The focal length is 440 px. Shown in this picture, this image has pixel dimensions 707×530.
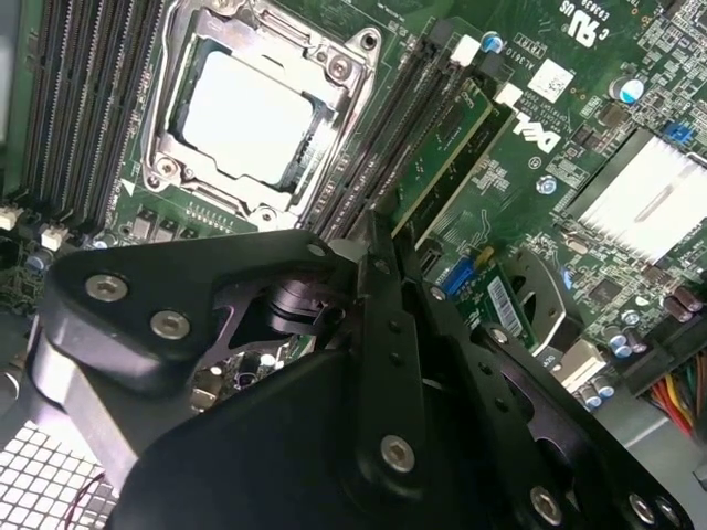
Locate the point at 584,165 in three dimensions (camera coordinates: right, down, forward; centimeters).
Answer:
(9.6, -4.0, 17.9)

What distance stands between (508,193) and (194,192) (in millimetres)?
135

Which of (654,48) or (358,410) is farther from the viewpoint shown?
(654,48)

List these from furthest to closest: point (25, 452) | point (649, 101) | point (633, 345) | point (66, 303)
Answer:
point (633, 345) > point (25, 452) > point (649, 101) > point (66, 303)

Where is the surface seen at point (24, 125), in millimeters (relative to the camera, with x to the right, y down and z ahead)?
(-138, -57, 182)

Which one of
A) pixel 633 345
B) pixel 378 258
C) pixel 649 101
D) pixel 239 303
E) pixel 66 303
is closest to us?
pixel 66 303

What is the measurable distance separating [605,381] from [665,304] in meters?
0.053

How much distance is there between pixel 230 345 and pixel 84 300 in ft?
0.120

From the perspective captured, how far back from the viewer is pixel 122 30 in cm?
16.0

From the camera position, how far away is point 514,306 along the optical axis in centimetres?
15.7

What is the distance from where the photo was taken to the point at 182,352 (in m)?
0.069

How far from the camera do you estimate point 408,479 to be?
62 millimetres

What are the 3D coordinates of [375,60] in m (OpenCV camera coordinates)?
(0.009, -0.075, 0.161)

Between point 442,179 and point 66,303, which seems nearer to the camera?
point 66,303

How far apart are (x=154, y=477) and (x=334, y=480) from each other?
0.96 inches

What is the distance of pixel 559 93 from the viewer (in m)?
0.165

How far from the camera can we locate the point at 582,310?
0.217m

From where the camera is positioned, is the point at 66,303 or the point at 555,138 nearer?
the point at 66,303

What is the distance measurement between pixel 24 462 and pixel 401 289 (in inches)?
7.32

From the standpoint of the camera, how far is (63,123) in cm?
17.8

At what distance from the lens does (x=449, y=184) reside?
161mm

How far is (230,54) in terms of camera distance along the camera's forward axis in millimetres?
159

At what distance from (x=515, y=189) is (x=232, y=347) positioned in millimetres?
139
